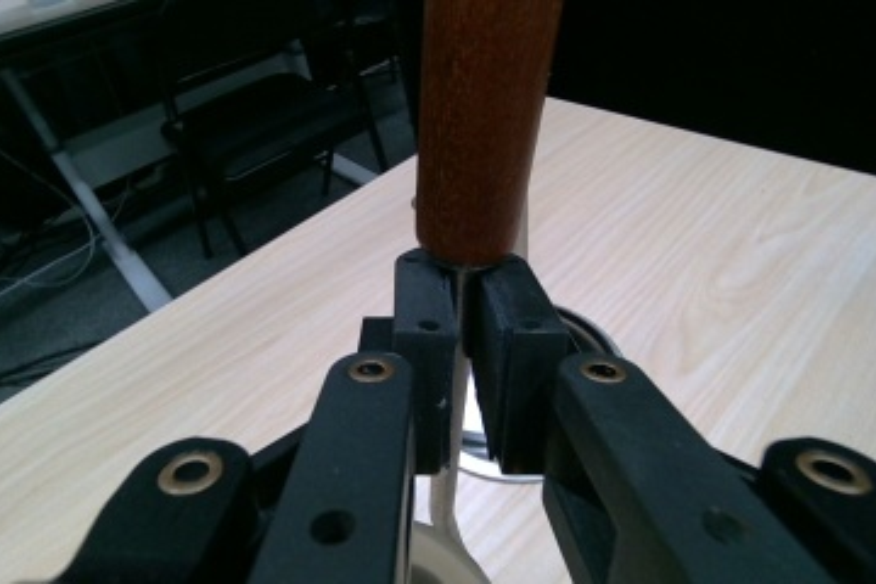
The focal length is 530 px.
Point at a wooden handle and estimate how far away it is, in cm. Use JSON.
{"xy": [487, 52], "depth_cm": 7.6}
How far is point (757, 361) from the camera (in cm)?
33.5
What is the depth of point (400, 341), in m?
0.08
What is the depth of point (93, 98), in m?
1.45
